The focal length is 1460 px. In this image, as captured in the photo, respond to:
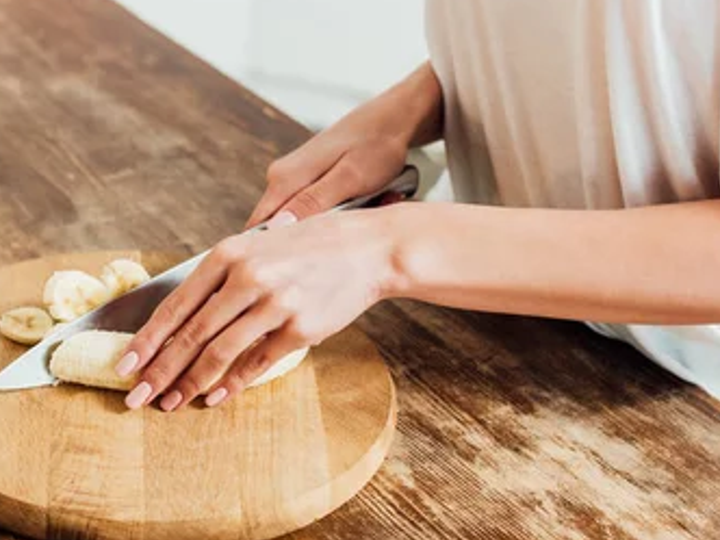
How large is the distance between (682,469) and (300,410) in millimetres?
316

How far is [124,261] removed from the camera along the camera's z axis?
131 centimetres

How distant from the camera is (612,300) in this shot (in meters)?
1.23

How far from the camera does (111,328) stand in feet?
4.05

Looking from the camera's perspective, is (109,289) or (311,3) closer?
(109,289)

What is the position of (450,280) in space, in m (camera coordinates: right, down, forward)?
(0.07, 0.01, 1.21)

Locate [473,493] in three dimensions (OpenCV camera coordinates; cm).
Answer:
(9, 17, 115)

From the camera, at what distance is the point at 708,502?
3.85 feet

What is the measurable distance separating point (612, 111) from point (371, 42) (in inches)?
104

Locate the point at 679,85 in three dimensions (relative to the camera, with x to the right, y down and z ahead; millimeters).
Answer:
(270, -156, 1260)

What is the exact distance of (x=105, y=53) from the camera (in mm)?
1830

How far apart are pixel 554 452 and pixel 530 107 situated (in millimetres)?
362

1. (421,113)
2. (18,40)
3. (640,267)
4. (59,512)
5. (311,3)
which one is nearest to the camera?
(59,512)

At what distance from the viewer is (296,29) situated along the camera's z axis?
13.2 ft

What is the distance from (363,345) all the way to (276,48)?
9.56ft

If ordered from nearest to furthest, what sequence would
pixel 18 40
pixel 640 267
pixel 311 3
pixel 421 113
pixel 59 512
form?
pixel 59 512 < pixel 640 267 < pixel 421 113 < pixel 18 40 < pixel 311 3

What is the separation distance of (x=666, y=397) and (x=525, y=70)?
335 mm

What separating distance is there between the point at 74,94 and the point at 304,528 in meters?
0.80

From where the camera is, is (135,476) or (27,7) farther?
(27,7)

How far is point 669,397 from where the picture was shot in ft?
4.28

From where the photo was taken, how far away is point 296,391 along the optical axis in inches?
47.0

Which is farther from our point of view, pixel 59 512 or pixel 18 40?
pixel 18 40

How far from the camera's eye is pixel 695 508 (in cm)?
116
